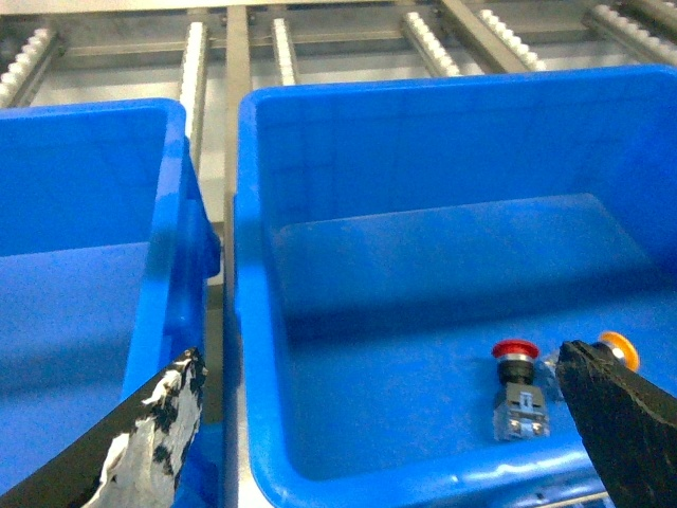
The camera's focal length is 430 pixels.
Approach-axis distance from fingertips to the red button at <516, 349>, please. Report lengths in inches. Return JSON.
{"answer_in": 7.8}

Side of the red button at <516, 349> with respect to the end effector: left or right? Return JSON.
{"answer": "right"}

